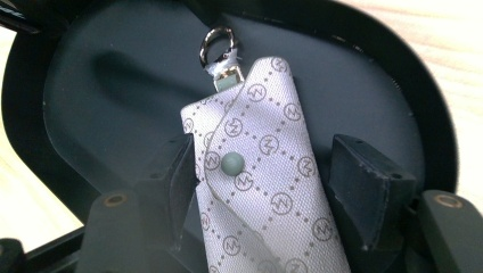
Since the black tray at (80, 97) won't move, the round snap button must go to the left in the image to meet it.
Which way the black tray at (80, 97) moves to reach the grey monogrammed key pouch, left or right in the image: right.
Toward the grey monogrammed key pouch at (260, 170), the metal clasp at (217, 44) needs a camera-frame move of 23 mm to the right, 72 mm down and 50 mm back.
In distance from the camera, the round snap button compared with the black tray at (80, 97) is closer.
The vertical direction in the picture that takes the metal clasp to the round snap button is down.
